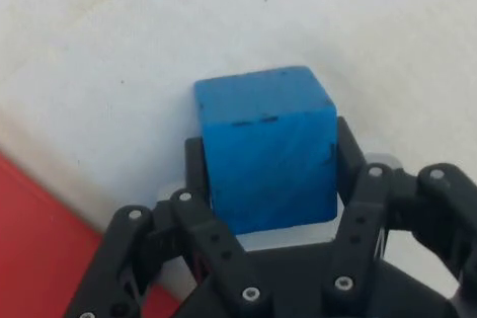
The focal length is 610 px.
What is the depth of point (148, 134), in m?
0.274
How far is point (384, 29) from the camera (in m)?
0.263
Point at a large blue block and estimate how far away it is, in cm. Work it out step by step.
Pixel: (267, 121)
Endpoints: (206, 159), (335, 140)
Span in pixels = √((335 - 206)² + (159 - 140)²) = 130 px
Real span ≈ 4.4 cm
Depth = focal length · real span / span in pixels = 610 · 4.4 / 130 = 20.6 cm
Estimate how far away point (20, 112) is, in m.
0.262
